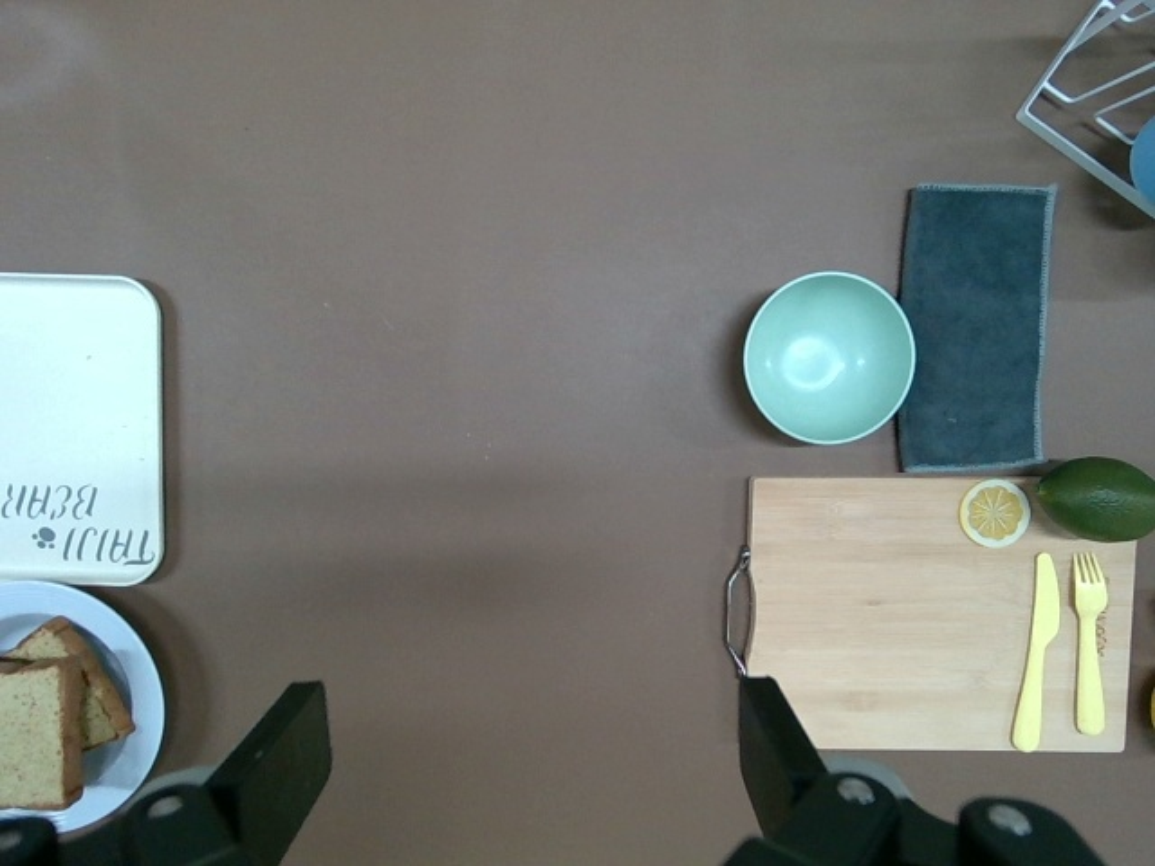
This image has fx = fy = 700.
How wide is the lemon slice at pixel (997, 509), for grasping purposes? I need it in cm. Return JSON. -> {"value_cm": 6.0}
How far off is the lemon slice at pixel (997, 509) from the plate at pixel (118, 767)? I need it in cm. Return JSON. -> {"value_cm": 77.7}
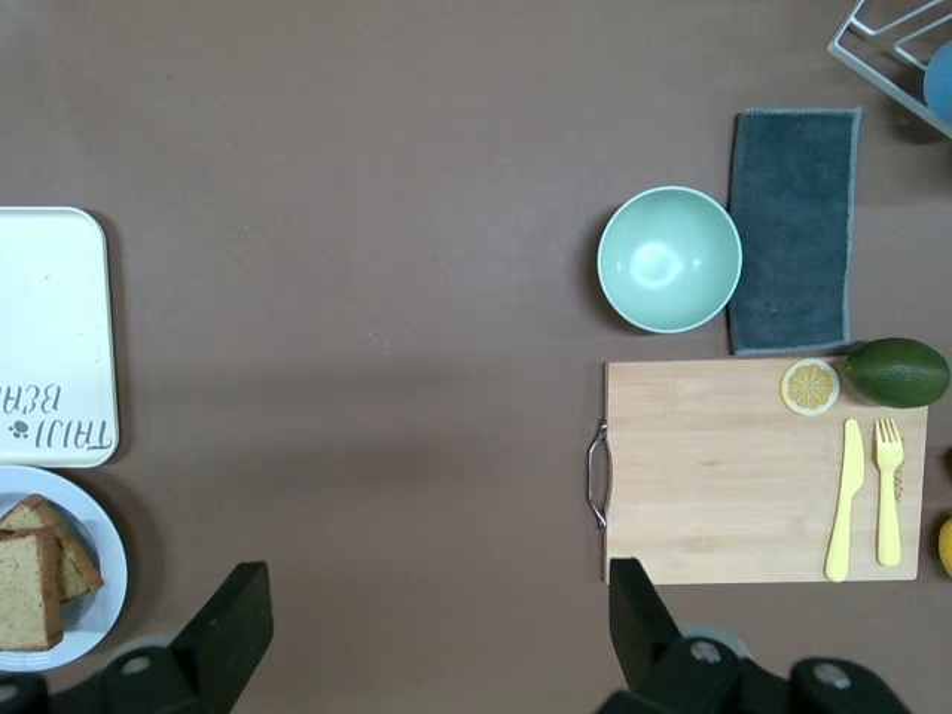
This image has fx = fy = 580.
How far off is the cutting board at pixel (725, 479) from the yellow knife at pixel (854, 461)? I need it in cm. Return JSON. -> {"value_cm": 13.4}
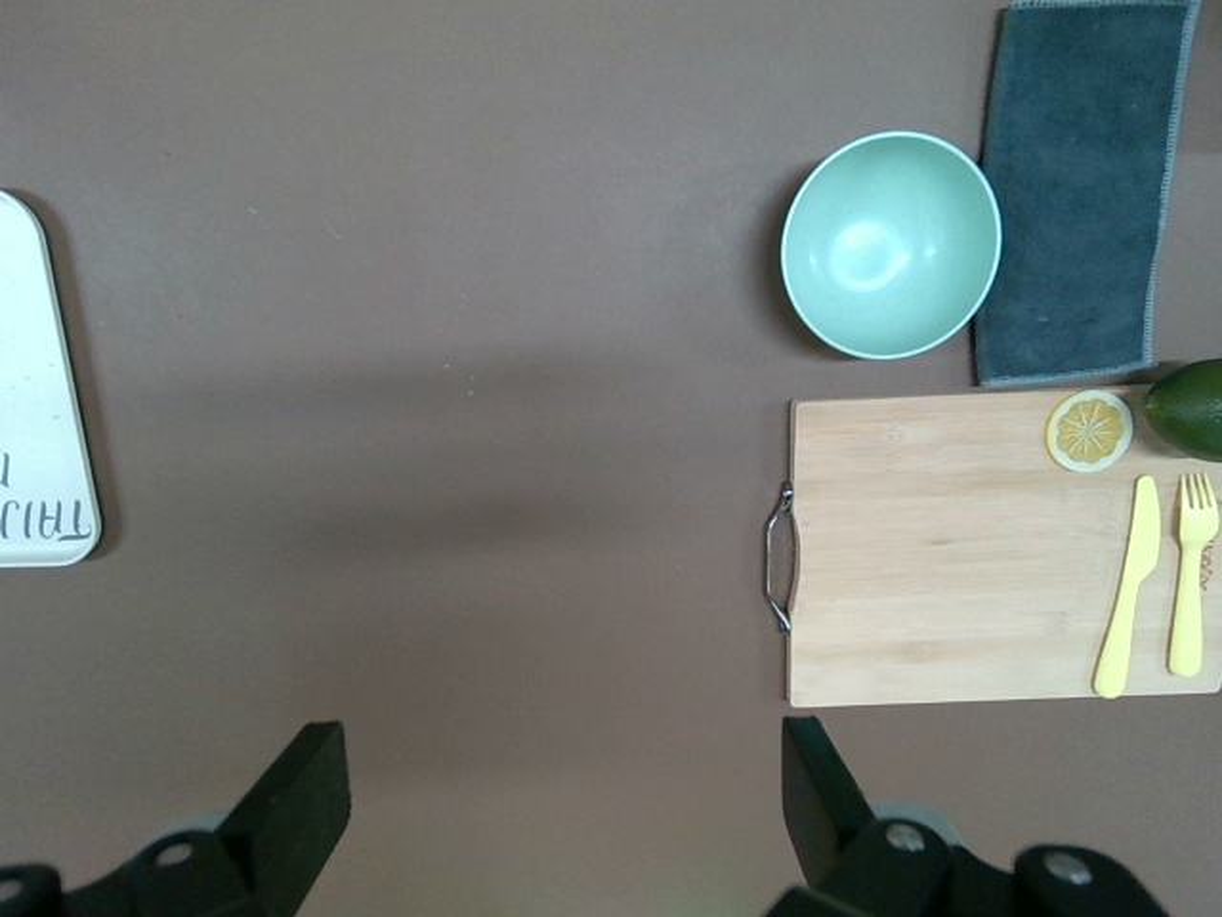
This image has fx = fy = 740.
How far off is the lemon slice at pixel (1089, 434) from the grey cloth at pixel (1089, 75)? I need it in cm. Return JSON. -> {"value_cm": 23.3}
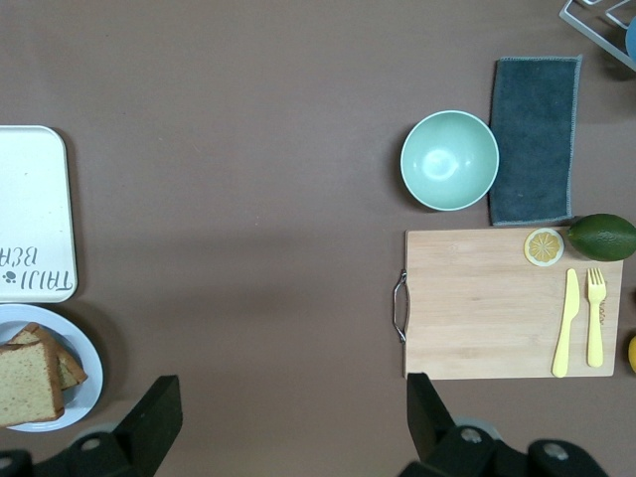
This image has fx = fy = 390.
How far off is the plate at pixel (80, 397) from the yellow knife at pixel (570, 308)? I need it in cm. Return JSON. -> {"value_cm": 76.8}
